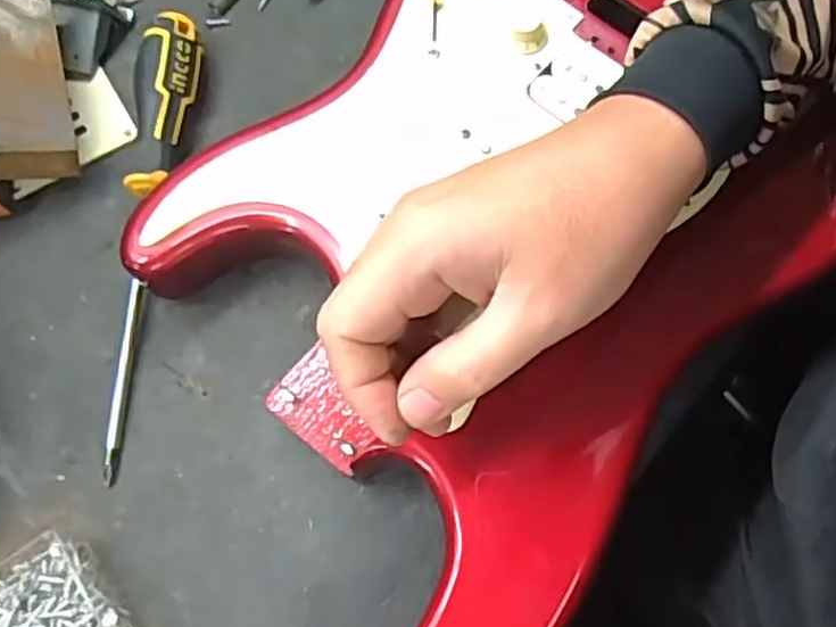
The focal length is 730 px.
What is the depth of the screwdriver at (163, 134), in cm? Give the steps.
Edges: (154, 19), (117, 478)
Actual size parallel to the image plane ≈ 23.4 cm
Apparent size = sqrt((154 - 117)^2 + (478 - 19)^2) = 460 px
Distance = focal length * actual size / apparent size = 730 * 23.4 / 460 = 37.1 cm
